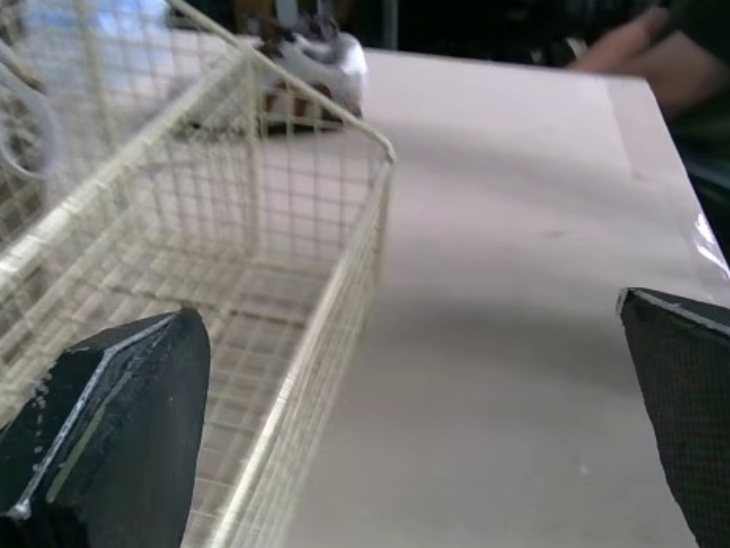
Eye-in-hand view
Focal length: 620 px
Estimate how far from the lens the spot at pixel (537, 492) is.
That's 0.257 m.

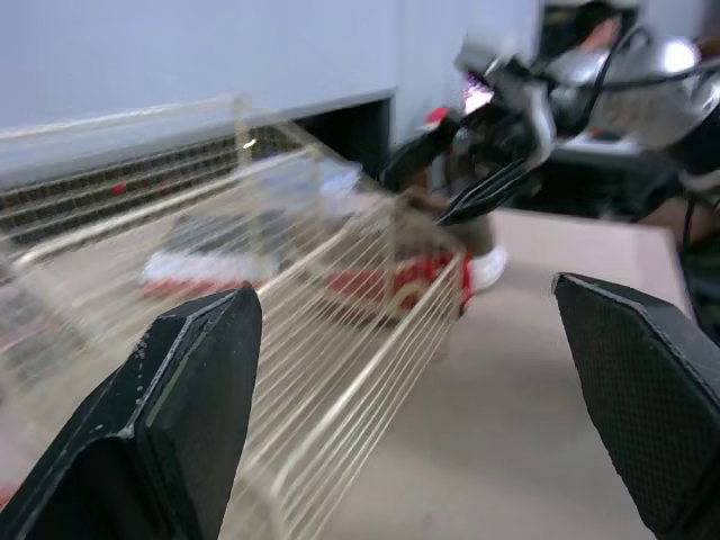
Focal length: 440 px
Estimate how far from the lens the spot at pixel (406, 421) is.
That's 0.341 m.

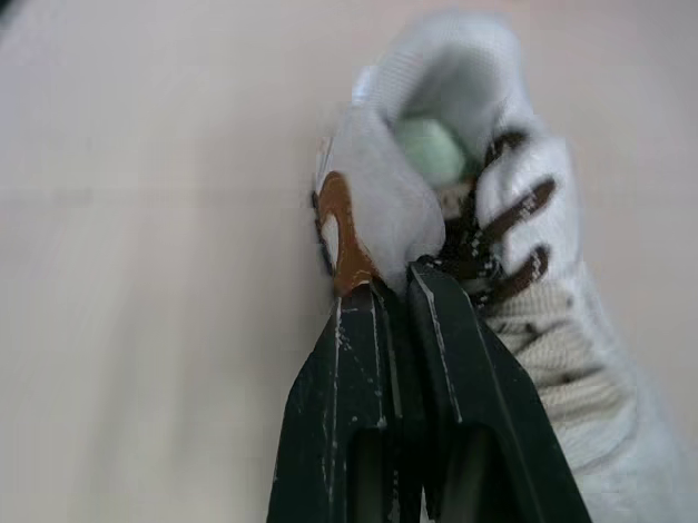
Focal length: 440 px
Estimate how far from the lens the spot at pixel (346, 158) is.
That's 0.105 m.

